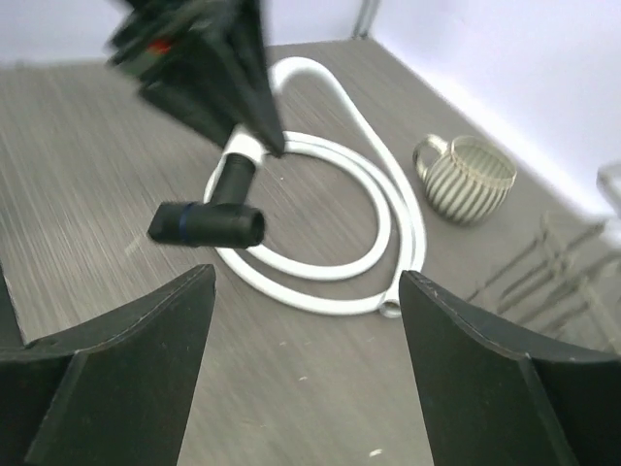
<question>Left or right: where is the hose relative to the jaws?</question>
<answer>Right.</answer>
<question>After a 20 inches push forward along its pointing axis, is the end effector still shy of the hose? Answer yes or no.</question>
<answer>No.</answer>
